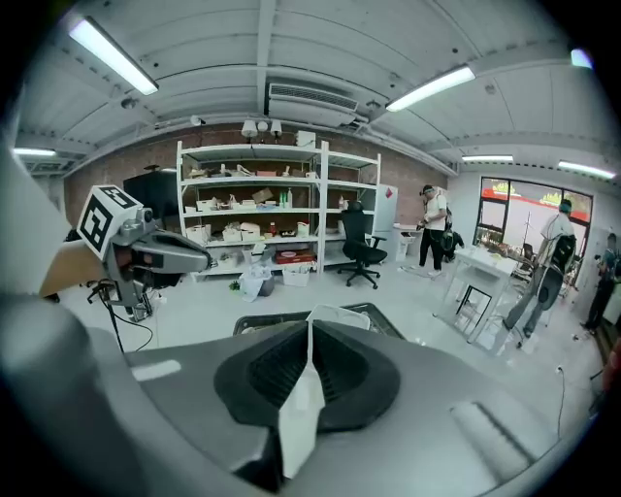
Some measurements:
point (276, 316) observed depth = 0.57 metres.
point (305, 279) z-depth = 2.00 metres.
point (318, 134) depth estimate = 2.22 metres.
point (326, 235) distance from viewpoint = 2.34 metres.
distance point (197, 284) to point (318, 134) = 3.18 metres.
